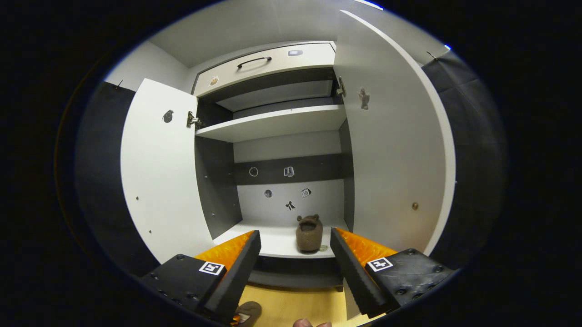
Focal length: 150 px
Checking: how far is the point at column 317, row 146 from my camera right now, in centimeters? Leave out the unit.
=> 62.2
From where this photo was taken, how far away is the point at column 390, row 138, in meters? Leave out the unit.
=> 0.144
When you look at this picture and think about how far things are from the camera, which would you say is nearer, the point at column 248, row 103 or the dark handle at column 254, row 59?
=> dark handle at column 254, row 59
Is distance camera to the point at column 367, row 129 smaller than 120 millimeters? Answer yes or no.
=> no
